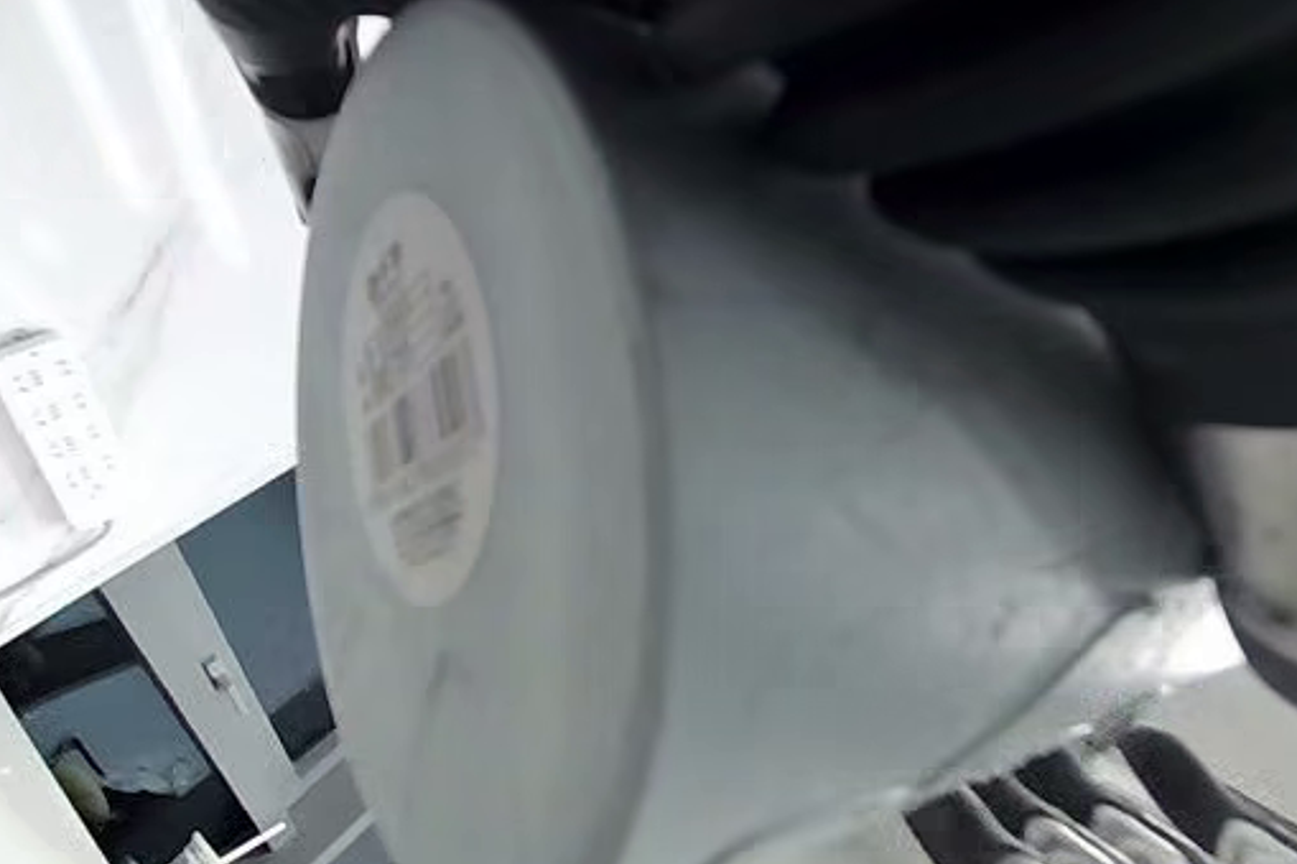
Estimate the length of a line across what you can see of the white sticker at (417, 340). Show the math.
Real size ≈ 4.1 cm
Opposite edges: (409, 192), (432, 604)
Size in pixels = √((432 − 409)² + (604 − 192)²) = 413 px
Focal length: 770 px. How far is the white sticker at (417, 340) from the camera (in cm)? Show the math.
Distance from the camera = focal length × real size ÷ size in pixels = 770 × 4.1 ÷ 413 = 7.6 cm
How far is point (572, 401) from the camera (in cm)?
6.0
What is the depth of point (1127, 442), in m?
0.067
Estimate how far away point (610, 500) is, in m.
0.058
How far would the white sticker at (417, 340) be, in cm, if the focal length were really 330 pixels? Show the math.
Distance from the camera = focal length × real size ÷ size in pixels = 330 × 4.1 ÷ 413 = 3.3 cm
